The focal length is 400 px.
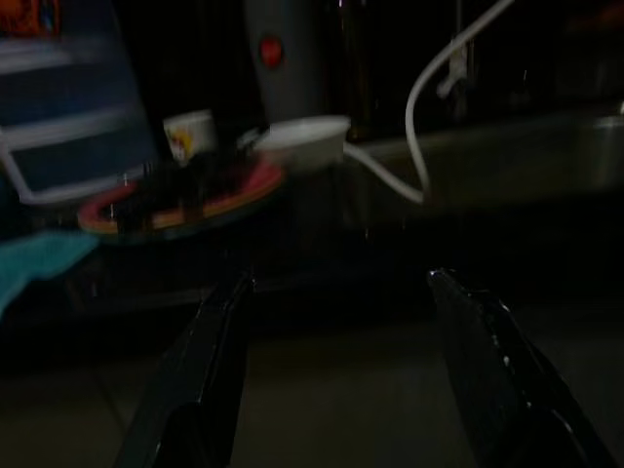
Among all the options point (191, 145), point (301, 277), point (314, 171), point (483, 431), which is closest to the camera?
point (483, 431)

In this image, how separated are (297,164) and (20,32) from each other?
1.346ft

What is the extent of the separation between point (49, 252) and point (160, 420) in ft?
1.417

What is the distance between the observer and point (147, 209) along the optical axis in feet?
1.206

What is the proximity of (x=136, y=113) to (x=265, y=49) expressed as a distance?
0.789ft

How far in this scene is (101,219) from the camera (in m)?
0.374

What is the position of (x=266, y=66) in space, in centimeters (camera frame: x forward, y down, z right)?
(66.1, -26.4, -7.7)

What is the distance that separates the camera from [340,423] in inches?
14.87

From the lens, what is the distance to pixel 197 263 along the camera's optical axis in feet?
1.118

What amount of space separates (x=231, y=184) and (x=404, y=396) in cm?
28.5

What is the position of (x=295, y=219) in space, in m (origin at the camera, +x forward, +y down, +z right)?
(0.399, -0.009, -0.018)

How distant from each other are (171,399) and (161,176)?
39.3cm

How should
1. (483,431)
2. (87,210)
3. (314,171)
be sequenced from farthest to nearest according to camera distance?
1. (314,171)
2. (87,210)
3. (483,431)

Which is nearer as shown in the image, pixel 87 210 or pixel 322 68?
pixel 87 210

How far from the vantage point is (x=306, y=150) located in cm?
51.6

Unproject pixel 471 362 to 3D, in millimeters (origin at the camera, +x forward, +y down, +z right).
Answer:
(83, 28, 33)

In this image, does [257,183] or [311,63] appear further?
[311,63]

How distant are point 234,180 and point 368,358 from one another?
255mm

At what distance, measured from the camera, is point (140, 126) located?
2.253 ft

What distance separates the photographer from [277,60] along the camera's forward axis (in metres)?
0.655

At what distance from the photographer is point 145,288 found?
314 mm

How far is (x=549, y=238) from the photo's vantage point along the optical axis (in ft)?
0.930

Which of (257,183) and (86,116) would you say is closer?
(257,183)
